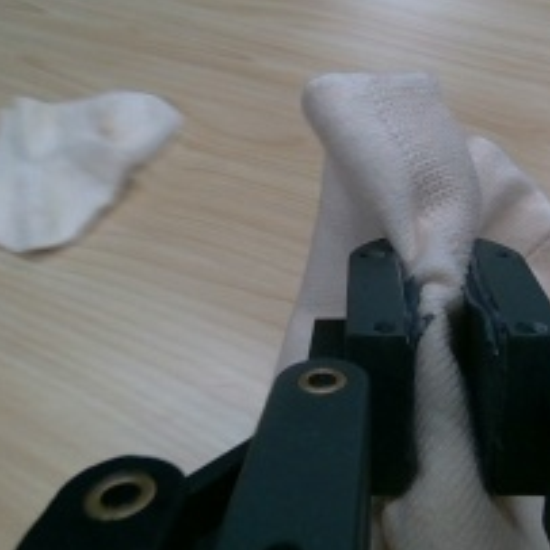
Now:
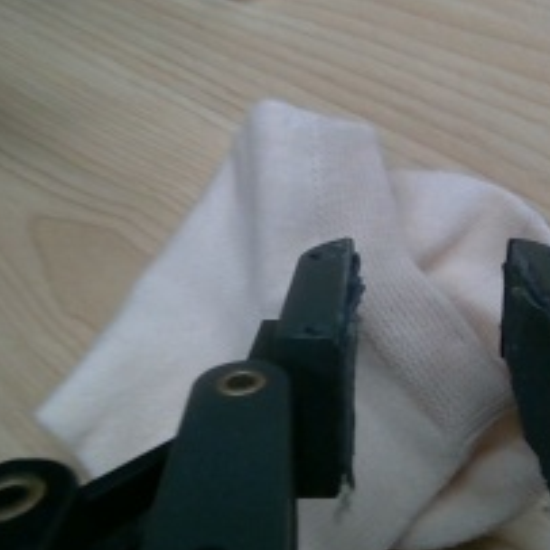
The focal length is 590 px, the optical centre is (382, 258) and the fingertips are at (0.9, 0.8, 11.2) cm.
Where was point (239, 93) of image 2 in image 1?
[29, 338]
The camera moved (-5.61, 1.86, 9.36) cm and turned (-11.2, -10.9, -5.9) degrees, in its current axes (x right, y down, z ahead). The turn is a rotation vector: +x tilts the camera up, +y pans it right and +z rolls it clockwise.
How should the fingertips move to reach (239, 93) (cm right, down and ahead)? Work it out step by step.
Match in image 1: (29, 338)
Lens distortion: small
Without the rotation = (29, 338) rotated by (11.2, 10.9, 5.9) degrees = (168, 192)
Disparity in y = 192 - 93 = 99 px
Pixels from centre = 192 - 258 = -66 px
Depth = (focal length * move down - pixels from centre * move ahead) / disparity = (590 * 1.86 - (-66) * 9.36) / 99 = (1097.4 - (-617.76)) / 99 = 1715.16 / 99 = 17.3 cm
Right of the camera = (x - centre x) * depth / focal length = (239 - 382) * 17.3 / 590 = -4.2 cm
Down from the camera = (y - centre y) * depth / focal length = (93 - 258) * 17.3 / 590 = -4.8 cm
From the fingertips = (right, down, depth) - fingertips = (-4.2, -4.8, 17.3) - (0.9, 0.8, 11.2) = (-5.1, -5.6, 6.1) cm
Would closing now pinch that exact spot? no
